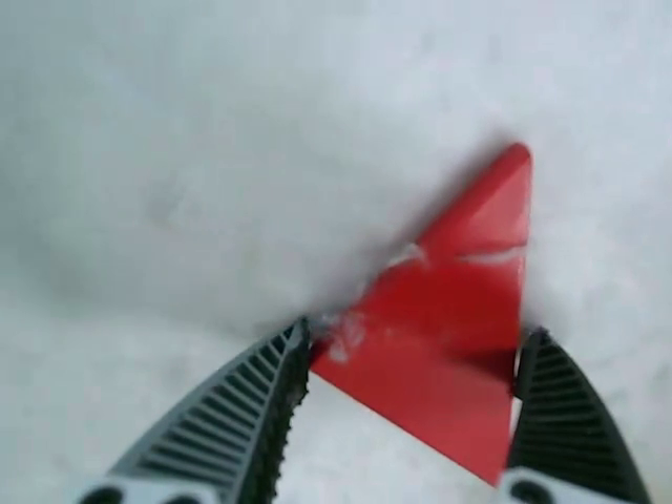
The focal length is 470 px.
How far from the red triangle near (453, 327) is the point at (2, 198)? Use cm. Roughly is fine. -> approx 10cm
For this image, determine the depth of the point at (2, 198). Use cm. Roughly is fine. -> I'd estimate 10cm.
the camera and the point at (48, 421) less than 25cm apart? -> yes
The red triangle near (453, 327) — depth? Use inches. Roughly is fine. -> 4in.
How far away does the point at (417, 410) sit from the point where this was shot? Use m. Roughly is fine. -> Roughly 0.12m.
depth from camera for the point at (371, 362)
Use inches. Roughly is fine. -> I'd estimate 5in.
